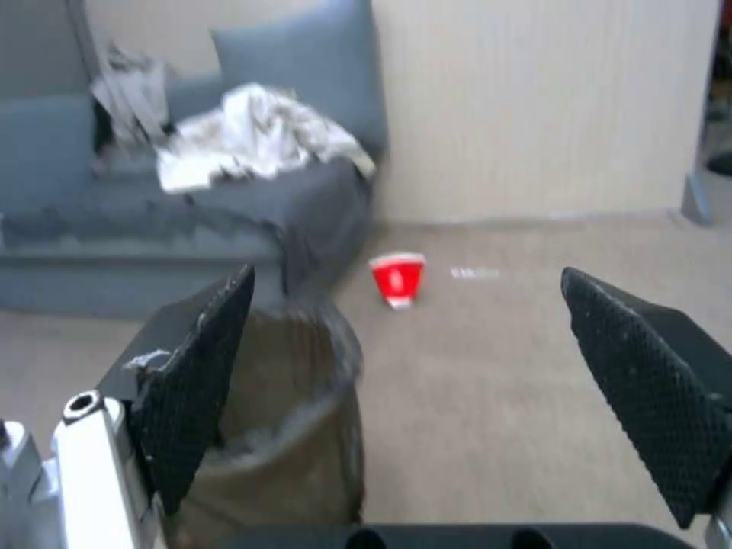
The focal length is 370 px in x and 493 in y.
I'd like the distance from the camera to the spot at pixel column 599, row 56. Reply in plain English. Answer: Measured from the camera, the spot at pixel column 599, row 56 is 4.1 ft away.
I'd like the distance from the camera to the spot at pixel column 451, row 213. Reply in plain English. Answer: Measured from the camera, the spot at pixel column 451, row 213 is 5.0 ft away.
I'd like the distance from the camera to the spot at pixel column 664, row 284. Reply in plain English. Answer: Measured from the camera, the spot at pixel column 664, row 284 is 3.2 ft away.
